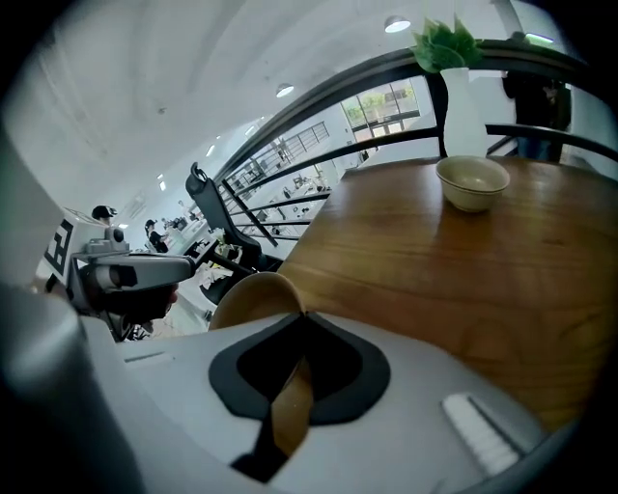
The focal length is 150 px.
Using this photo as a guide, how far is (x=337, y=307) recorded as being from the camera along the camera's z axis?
0.178m

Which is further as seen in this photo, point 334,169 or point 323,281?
point 334,169

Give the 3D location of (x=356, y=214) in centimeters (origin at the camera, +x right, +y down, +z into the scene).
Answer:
(10.3, -5.2, 28.2)

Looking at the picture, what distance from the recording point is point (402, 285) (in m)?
0.153

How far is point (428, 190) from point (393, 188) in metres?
0.073

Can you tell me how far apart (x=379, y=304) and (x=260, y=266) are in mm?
1224

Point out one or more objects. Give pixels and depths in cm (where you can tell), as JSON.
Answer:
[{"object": "wooden table", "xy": [406, 260], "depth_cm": 17.1}, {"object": "tan bowl", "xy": [256, 298]}]

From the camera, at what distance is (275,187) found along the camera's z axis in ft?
16.930

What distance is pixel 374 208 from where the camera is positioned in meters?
0.267

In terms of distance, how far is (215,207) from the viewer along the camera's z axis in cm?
92.2

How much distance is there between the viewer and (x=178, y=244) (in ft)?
4.322

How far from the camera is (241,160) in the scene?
792mm

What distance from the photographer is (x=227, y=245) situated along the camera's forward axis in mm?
1114

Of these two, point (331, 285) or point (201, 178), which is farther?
point (201, 178)

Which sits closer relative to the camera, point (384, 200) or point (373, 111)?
point (384, 200)

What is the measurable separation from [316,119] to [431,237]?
8.526 meters

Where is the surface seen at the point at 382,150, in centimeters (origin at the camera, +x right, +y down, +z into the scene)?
(103.1, -118.7, 163.6)

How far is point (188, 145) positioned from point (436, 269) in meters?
5.138
